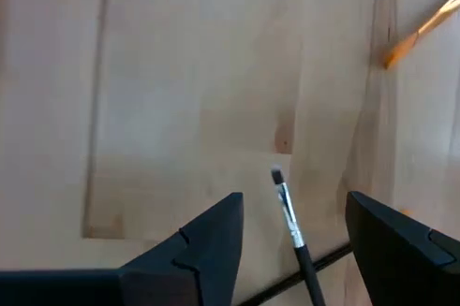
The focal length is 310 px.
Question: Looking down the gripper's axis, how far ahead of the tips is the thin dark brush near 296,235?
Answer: 24 millimetres.

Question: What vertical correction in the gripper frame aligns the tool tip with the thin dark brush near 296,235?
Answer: Down: 29 millimetres.

